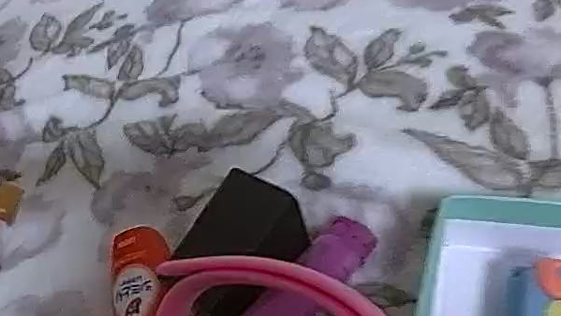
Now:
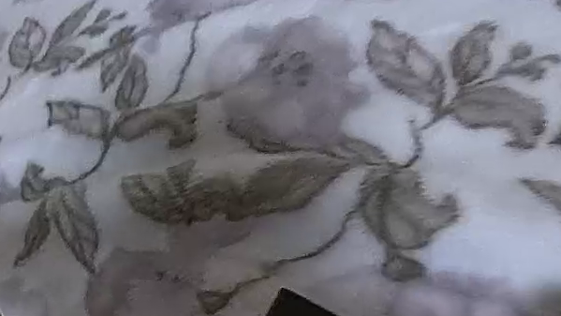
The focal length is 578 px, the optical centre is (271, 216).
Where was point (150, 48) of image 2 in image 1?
[146, 39]
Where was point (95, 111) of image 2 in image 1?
[102, 82]
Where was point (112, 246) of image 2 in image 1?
[114, 170]
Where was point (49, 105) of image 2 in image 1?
[65, 78]
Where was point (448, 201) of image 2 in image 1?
[348, 136]
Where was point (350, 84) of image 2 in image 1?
[291, 68]
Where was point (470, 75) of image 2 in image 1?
[377, 63]
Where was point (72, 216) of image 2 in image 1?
[84, 151]
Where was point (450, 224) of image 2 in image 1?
[348, 150]
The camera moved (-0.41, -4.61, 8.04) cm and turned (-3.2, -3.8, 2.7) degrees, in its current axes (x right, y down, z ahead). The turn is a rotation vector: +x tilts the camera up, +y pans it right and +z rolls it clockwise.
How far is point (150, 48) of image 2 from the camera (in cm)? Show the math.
Same point in image 1: (146, 39)
Lens distortion: too large to triangulate
Depth by eye ≈ 25.5 cm
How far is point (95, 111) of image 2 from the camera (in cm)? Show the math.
Same point in image 1: (102, 82)
Lens distortion: too large to triangulate
Depth by eye ≈ 24.4 cm
